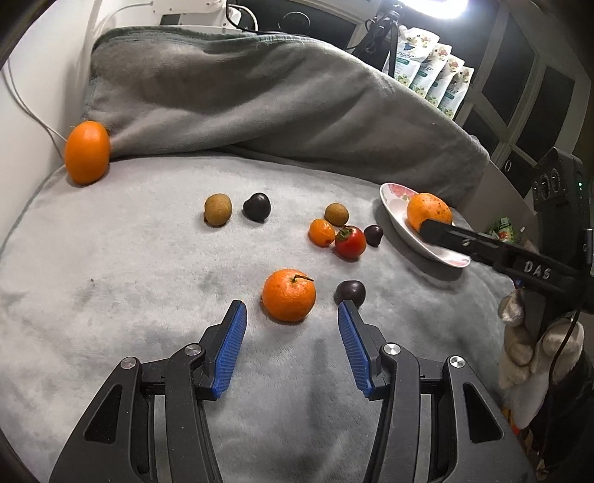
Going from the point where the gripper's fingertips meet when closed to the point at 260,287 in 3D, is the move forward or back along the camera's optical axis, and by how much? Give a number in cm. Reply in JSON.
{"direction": "forward", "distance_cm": 4.0}

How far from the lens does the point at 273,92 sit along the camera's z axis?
0.257m

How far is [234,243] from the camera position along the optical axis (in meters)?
0.193

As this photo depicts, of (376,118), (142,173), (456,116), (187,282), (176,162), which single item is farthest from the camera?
(456,116)

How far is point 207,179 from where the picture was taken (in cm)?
24.5

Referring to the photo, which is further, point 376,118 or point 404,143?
point 404,143

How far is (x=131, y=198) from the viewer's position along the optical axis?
7.41 inches

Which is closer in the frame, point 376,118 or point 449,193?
point 376,118

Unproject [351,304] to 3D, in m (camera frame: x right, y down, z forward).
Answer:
(0.030, 0.030, 0.112)

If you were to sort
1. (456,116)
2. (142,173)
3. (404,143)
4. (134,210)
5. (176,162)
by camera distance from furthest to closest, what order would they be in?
(456,116), (404,143), (176,162), (142,173), (134,210)

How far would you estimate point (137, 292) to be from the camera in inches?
5.15

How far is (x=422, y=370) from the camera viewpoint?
63mm

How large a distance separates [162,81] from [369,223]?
33.5 cm

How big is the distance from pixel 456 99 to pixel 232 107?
2.034 ft

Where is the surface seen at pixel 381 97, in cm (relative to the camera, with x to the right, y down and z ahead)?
(13.5, -22.4, 27.0)

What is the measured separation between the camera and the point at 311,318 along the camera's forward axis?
0.535 feet

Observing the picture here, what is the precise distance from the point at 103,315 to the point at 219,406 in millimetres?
96

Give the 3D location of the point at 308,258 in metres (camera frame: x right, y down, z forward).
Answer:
(0.015, 0.011, 0.208)

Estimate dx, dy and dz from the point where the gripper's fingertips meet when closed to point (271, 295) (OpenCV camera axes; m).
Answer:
(-0.013, -0.003, 0.014)

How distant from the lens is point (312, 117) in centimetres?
28.1

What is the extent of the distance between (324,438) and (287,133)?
1.117 ft

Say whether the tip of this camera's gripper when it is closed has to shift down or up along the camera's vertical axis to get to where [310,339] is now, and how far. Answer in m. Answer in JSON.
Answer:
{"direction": "down", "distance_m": 0.030}

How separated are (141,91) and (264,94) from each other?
173 mm

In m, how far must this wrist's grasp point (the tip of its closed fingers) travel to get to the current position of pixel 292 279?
0.022

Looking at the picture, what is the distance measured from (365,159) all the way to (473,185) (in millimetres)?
361

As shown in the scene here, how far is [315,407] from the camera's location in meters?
0.115
